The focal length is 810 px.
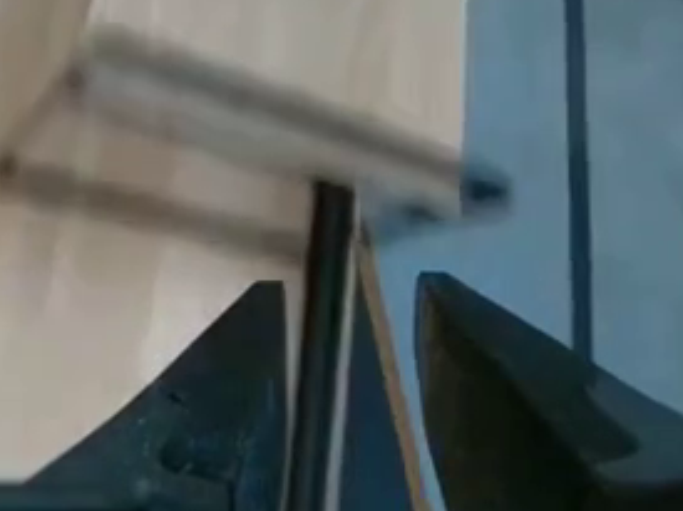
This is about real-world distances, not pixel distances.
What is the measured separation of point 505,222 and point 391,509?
2.270ft

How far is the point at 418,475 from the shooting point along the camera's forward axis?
1.579m

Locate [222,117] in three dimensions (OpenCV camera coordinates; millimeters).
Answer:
(-47, -54, 310)

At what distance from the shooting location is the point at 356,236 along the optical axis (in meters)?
0.515

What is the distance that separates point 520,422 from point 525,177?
1.904 meters

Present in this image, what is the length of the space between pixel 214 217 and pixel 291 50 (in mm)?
157

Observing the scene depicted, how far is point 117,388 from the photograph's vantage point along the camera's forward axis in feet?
1.448

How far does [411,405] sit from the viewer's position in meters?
1.599

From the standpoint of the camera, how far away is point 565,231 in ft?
6.454

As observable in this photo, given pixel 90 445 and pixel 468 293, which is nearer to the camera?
pixel 90 445

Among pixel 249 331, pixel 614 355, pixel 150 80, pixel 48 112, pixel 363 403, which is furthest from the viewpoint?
pixel 614 355

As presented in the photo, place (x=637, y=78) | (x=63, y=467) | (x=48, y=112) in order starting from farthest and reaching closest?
(x=637, y=78)
(x=48, y=112)
(x=63, y=467)

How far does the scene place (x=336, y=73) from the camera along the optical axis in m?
0.375

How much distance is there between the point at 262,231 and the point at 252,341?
1.401 feet

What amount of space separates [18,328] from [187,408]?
1.247 feet

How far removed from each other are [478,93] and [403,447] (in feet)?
2.710

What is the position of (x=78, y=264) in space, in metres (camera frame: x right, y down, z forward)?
(-0.147, 0.005, 0.438)

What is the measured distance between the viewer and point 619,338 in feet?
6.604

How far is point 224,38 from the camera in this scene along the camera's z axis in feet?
1.125

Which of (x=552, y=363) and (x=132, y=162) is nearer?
(x=552, y=363)

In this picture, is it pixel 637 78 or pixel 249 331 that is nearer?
pixel 249 331

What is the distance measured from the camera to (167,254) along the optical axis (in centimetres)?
47.0

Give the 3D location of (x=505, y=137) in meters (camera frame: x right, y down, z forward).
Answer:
(0.376, -0.277, 1.904)
